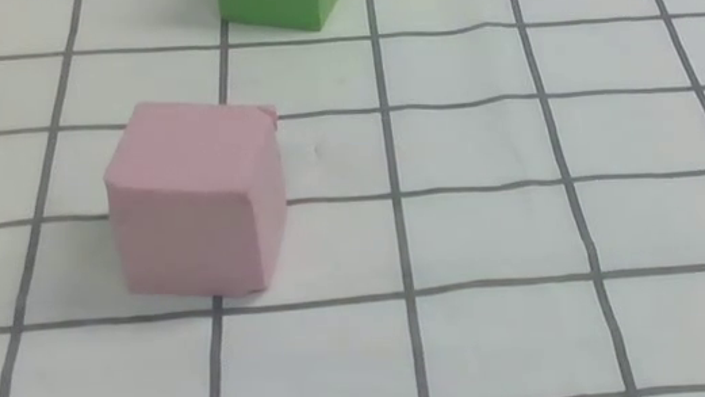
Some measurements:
Q: The point at (585, 363) is how far from the camera in mm?
A: Around 285 mm.
Q: As seen in the photo, which lies farther from the camera: the point at (232, 384) or the point at (112, 48)?
A: It would be the point at (112, 48).
Q: How far is the point at (111, 12) located from the point at (112, 48) in mm?
A: My estimate is 22 mm.
Q: Work out how far the point at (475, 94) is from the point at (650, 99). Give it in mm.
A: Straight line: 52 mm.
Q: How far from the point at (232, 384) is the point at (640, 77) in mm?
A: approx 165 mm
